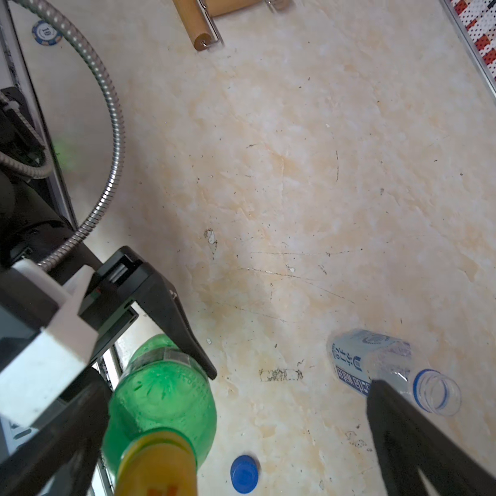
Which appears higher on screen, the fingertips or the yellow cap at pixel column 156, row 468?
The fingertips
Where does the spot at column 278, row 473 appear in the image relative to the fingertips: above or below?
Below
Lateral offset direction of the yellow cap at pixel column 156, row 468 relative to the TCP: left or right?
Left
